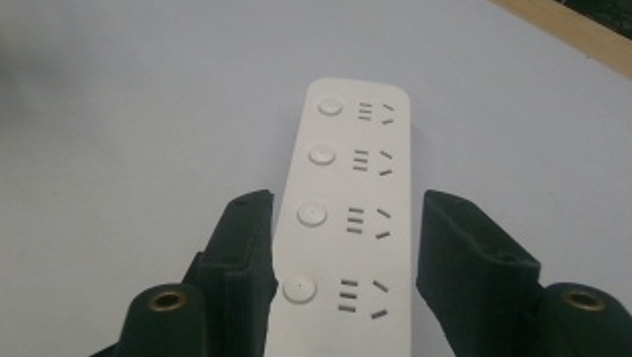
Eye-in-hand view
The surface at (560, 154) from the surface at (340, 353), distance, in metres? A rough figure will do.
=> 0.23 m
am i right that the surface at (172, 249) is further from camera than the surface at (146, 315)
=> Yes
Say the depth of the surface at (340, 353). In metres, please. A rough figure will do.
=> 0.18 m
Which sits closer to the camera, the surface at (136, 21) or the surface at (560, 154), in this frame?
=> The surface at (560, 154)
